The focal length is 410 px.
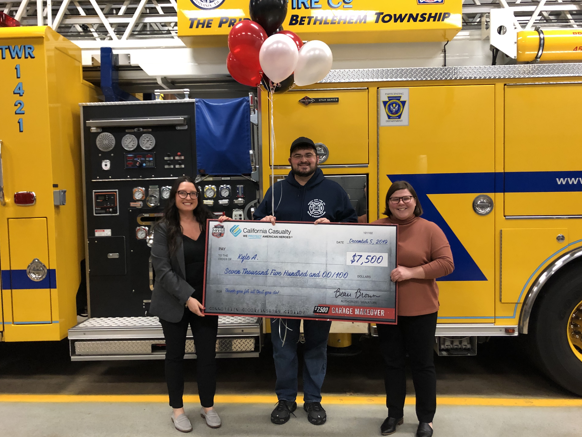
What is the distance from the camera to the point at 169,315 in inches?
115

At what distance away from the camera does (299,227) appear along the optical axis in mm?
2951

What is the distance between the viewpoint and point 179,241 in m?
2.94

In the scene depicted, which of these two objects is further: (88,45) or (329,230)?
(88,45)

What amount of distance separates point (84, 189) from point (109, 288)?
0.96 m

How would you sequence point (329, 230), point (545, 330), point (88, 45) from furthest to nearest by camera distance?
point (88, 45) → point (545, 330) → point (329, 230)

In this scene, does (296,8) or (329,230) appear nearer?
(329,230)

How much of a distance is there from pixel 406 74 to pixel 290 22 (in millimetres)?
1142

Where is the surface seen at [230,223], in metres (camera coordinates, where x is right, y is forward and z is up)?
(-0.44, 2.99, -0.04)

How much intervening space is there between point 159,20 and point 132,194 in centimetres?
193

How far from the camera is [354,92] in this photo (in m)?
3.52

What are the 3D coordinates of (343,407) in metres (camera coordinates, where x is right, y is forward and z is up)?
(0.43, 3.38, -1.56)

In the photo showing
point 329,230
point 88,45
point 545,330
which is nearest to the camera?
point 329,230

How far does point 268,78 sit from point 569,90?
2525mm

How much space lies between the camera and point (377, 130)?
3.52 metres

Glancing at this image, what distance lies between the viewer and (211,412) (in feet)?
10.3

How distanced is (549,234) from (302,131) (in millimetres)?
2258

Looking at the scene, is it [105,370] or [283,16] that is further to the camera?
[105,370]

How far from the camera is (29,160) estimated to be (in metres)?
3.49

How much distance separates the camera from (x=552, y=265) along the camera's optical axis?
3.41 m

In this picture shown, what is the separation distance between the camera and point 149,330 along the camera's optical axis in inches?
142

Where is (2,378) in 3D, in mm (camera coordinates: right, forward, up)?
(-2854, 4070, -1584)

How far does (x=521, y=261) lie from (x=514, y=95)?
1.40m
